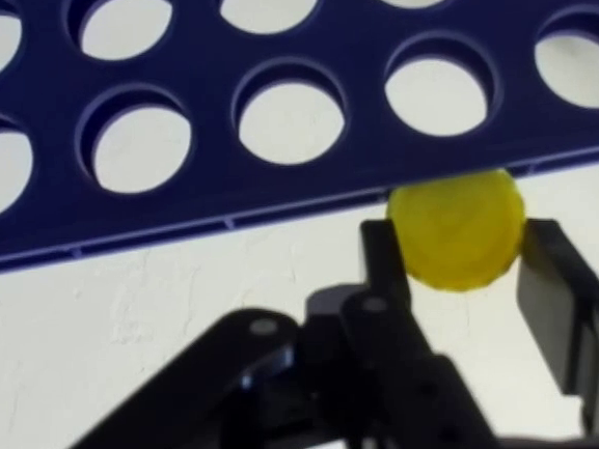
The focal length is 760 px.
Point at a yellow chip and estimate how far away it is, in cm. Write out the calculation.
Position in the image: (458, 217)
Opposite edges: (449, 179), (471, 289)
Size in the image = √((471 − 449)² + (289 − 179)²) = 112 px
True size ≈ 2.4 cm
Depth = focal length × true size ÷ size in the image = 760 × 2.4 ÷ 112 = 16.3 cm
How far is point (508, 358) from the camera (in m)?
0.512
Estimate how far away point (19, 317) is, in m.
0.279
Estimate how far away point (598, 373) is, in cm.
12.6
